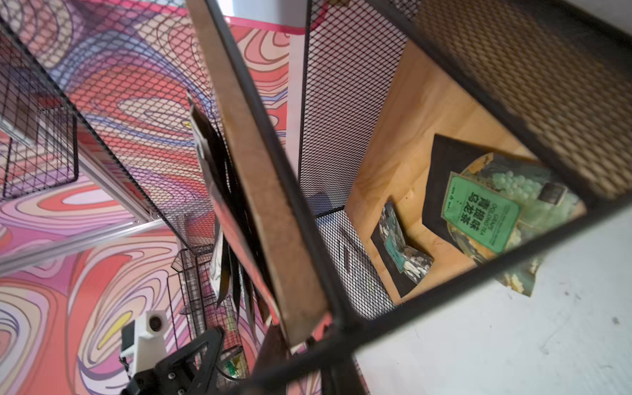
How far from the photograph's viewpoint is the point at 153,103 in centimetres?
47.2

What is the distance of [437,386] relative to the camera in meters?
0.305

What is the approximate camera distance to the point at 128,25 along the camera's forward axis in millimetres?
361

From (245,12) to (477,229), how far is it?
0.246 meters

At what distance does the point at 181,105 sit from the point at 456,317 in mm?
574

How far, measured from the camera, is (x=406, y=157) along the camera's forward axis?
0.227m

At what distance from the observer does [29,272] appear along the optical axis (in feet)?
2.213

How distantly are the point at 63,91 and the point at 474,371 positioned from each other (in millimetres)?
685

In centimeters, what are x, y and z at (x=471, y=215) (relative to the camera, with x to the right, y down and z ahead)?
(11.1, 1.3, 17.2)

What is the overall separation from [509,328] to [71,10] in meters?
0.610

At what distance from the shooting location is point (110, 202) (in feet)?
2.139

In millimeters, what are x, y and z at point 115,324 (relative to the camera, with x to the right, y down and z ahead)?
(-560, 331, 643)

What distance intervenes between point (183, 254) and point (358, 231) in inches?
23.14

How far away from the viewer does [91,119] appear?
1.486 ft

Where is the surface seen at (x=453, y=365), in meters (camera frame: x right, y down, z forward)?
(0.154, 0.176, 0.265)

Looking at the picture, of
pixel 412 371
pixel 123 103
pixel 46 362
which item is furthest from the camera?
pixel 46 362

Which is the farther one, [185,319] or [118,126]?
[185,319]

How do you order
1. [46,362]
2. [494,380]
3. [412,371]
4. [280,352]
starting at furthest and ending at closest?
[46,362] > [412,371] > [494,380] > [280,352]

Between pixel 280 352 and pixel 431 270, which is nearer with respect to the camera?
pixel 280 352

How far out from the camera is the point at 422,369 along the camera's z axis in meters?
0.329

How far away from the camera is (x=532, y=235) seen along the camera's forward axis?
0.451 feet

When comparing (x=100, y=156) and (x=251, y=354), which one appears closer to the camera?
(x=100, y=156)

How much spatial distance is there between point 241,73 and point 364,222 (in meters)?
0.295
